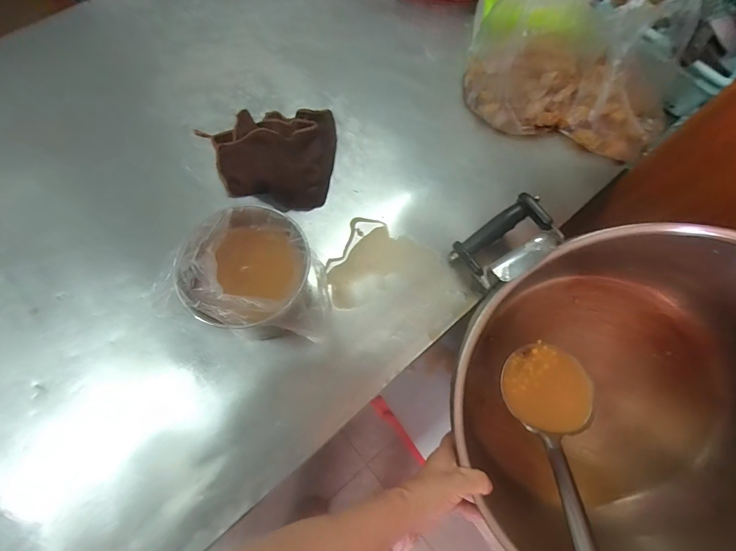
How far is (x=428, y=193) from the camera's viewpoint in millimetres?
547

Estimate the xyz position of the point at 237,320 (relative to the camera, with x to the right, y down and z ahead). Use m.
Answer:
(-0.124, 0.043, 0.364)

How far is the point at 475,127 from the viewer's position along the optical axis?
0.597 m

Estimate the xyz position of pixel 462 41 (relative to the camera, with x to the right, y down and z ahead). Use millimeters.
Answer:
(169, -419, 684)

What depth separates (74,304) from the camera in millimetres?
468

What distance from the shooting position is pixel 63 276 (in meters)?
0.479

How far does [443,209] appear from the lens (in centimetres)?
53.7

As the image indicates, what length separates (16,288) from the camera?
1.554 feet

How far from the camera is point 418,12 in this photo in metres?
0.723

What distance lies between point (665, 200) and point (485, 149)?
10.20 inches

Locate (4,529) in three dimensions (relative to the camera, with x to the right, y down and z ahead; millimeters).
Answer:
(-378, 264, 397)

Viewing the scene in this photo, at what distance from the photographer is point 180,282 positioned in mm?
375

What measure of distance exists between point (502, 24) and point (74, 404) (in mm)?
723

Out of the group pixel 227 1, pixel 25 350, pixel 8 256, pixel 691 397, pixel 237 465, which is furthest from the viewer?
pixel 227 1

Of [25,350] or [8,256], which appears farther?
[8,256]

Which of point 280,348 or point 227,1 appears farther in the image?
point 227,1

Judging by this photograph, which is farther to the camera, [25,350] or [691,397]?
[691,397]

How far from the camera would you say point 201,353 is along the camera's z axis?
0.448 meters

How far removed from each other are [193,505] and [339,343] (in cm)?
22.6

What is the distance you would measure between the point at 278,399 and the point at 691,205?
0.597m

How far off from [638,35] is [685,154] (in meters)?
0.181

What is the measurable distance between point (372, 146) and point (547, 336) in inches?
17.56

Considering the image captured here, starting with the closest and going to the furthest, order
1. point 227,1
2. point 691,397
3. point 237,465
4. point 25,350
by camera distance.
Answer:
point 237,465, point 25,350, point 691,397, point 227,1
